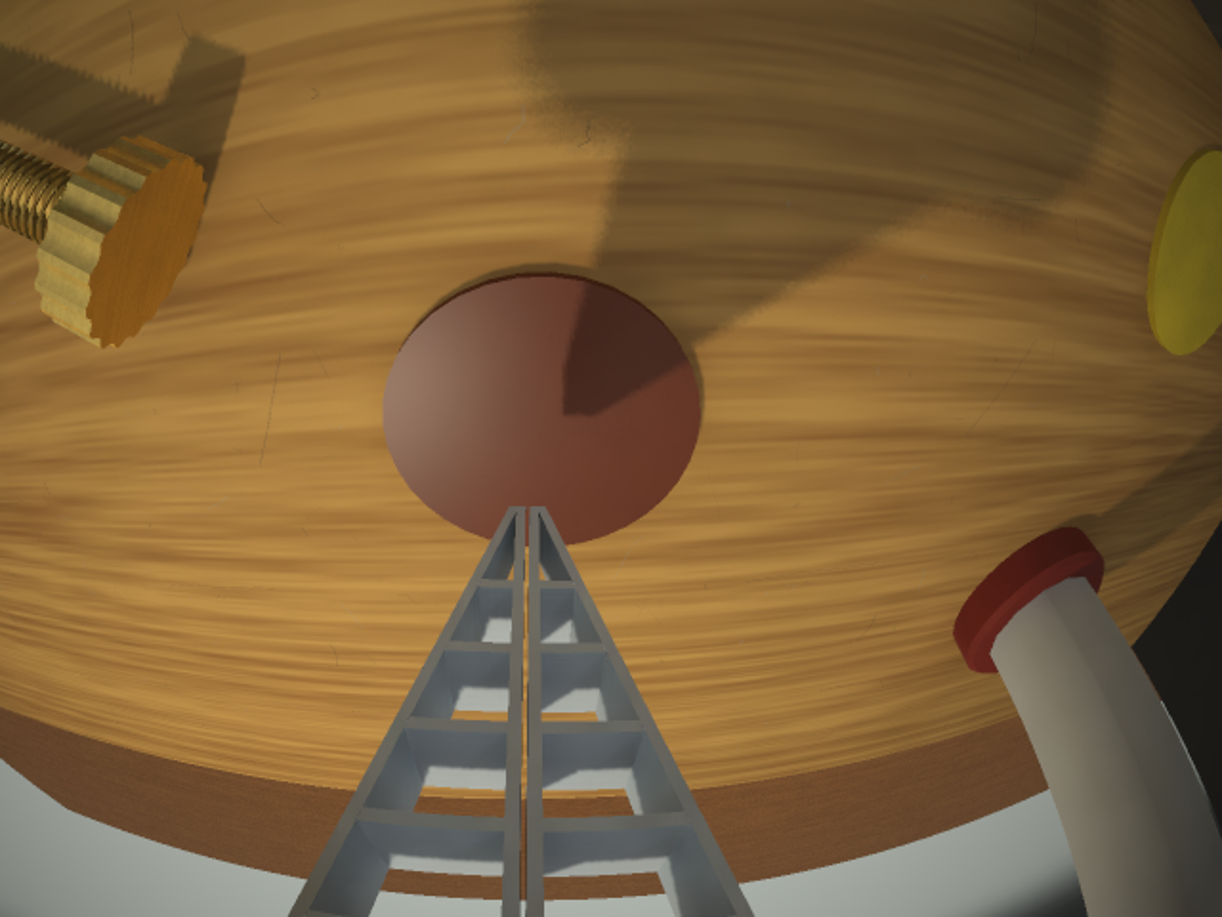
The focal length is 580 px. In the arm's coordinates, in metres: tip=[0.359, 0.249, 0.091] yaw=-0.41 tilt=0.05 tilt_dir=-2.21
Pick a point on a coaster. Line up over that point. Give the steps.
Coaster: pixel (541, 405)
Going straight down, the gripper lands at: (529, 447)
Gap right in the picture ≈ 0.003 m
Gap up in the picture ≈ 0.013 m
Picture right, in the arm's axes = (cos(yaw), sin(yaw)) = (cos(-0.41), sin(-0.41)) = (0.917, -0.399)
Picture up, in the arm's axes = (-sin(yaw), cos(yaw)) = (0.399, 0.917)
Move = gap right · picture right + gap up · picture up = 0.003 · (0.917, -0.399) + 0.013 · (0.399, 0.917) = (0.008, 0.011) m
Target = tip + move = (0.359, 0.249) + (0.008, 0.011) = (0.367, 0.260) m
Length of the move = √(0.008² + 0.011²) = 0.014 m
Lined up before the move (within 0.02 m)? 0.014 < 0.02, so yes
